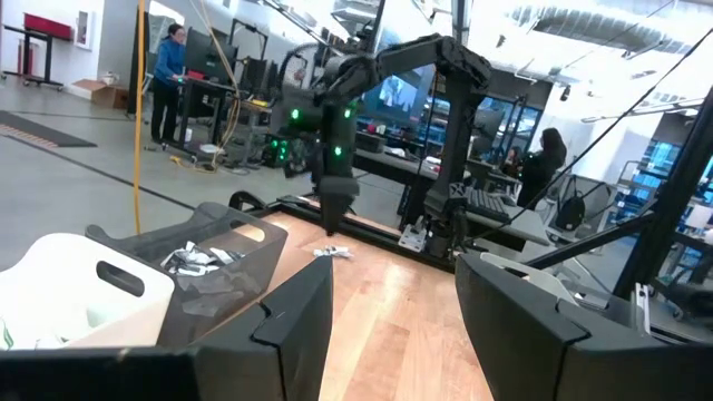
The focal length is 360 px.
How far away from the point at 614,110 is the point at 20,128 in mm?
6760

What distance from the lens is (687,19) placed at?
3427mm

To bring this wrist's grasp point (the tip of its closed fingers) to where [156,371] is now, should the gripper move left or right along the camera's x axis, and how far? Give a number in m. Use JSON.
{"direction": "left", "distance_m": 0.030}

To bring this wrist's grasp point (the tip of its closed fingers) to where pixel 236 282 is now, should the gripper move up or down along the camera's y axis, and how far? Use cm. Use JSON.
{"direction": "down", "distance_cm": 6.6}

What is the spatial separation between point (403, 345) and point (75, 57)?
689.8 cm

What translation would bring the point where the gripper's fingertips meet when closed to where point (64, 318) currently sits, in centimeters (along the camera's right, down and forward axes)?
(-26.4, 7.9, 19.7)

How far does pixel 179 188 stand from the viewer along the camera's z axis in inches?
128.19

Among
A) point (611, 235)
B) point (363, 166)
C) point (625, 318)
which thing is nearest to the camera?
point (625, 318)

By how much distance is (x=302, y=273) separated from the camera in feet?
0.298

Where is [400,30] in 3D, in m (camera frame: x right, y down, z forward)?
(0.139, -0.588, 1.218)

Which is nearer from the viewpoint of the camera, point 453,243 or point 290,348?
point 290,348

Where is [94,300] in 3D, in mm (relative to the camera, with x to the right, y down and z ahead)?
(-234, 84, 314)

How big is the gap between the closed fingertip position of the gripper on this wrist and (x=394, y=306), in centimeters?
45.5

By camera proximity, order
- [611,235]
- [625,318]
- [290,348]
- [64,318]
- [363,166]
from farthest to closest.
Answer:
[363,166] > [611,235] > [625,318] > [64,318] > [290,348]

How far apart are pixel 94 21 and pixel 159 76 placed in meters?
2.525

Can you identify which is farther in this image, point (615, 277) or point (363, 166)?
point (363, 166)

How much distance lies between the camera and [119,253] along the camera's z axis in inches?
12.35

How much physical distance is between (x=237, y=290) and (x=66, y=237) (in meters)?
0.163

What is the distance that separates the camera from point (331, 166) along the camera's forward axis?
552mm

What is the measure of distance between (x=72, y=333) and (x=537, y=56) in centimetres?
530.9

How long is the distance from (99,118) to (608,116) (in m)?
6.862

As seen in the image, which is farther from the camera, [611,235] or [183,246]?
[611,235]

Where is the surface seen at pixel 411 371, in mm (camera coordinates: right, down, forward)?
(59, 190, 409)

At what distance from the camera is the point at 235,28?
4.835m

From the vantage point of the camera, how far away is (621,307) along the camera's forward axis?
0.608m

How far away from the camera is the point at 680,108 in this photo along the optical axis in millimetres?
4219

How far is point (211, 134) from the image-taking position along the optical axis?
4606 millimetres
